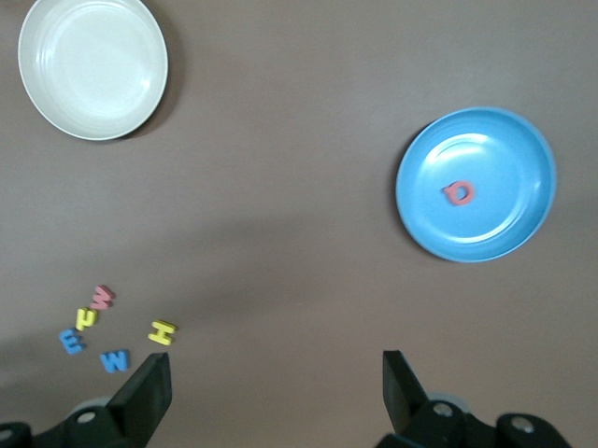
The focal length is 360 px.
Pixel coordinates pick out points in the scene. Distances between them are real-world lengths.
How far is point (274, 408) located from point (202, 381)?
118 millimetres

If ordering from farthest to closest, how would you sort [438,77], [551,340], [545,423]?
1. [551,340]
2. [438,77]
3. [545,423]

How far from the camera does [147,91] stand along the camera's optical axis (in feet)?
1.58

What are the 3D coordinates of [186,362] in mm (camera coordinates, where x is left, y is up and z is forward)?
(174, -209, 547)

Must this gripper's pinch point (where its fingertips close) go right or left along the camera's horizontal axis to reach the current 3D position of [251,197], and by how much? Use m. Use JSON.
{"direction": "left", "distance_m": 0.058}

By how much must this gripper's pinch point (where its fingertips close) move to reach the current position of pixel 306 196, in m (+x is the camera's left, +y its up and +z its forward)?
(-0.019, 0.100, 0.335)

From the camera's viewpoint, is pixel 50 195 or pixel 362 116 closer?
pixel 362 116

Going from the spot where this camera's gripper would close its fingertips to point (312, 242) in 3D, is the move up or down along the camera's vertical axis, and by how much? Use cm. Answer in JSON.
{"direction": "up", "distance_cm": 3.6}

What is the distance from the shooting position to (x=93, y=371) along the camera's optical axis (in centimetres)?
55.8

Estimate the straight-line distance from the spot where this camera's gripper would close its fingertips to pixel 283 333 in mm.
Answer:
380

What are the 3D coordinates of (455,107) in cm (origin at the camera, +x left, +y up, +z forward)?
(-20.2, 15.4, 47.0)

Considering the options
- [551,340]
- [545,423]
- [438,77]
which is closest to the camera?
[545,423]

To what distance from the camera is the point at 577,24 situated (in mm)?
448

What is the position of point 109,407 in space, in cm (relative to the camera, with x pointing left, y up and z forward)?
(6.1, -5.8, 11.4)

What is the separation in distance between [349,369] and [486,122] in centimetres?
38.9

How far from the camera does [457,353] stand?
0.52 m

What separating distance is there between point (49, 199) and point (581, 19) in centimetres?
75.1

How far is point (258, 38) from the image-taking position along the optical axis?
473 millimetres

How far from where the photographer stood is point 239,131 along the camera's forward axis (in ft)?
1.61

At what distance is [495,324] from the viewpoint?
0.51 meters

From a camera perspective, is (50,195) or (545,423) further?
(50,195)

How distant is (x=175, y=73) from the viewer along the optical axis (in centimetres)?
48.6

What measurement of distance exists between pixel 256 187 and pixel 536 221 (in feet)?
1.22

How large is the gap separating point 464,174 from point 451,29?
0.608 ft

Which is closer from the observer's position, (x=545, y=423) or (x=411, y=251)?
(x=545, y=423)

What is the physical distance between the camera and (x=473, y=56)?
0.46m

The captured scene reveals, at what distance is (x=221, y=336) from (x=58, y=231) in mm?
286
